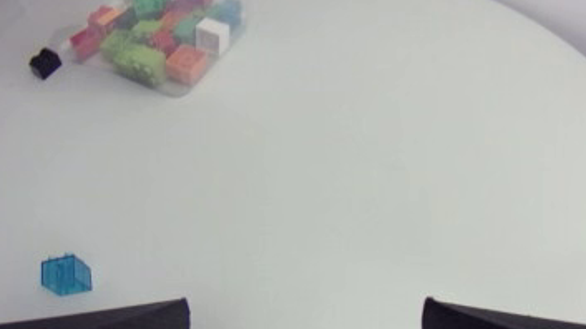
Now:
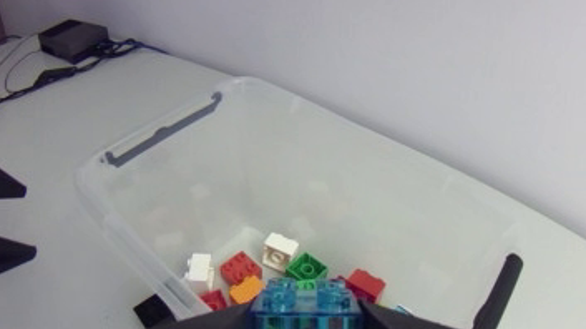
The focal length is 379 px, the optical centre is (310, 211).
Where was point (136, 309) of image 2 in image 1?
[33, 64]
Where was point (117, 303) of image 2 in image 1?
[18, 68]
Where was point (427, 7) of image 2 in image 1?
out of view
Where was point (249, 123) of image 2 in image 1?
out of view
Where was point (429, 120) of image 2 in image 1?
out of view
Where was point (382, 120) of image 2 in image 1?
out of view
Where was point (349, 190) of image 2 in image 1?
out of view
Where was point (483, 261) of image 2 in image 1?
out of view
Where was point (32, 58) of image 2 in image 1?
out of view
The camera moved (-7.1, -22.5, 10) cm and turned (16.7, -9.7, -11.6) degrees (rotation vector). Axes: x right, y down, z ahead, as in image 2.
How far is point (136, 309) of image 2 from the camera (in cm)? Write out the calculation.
Same point in image 1: (33, 64)
Lens distortion: too large to triangulate
Depth by eye ≈ 33.7 cm
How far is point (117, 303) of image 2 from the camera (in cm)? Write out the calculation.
Same point in image 1: (18, 68)
Lens distortion: too large to triangulate
Depth by eye ≈ 35.8 cm
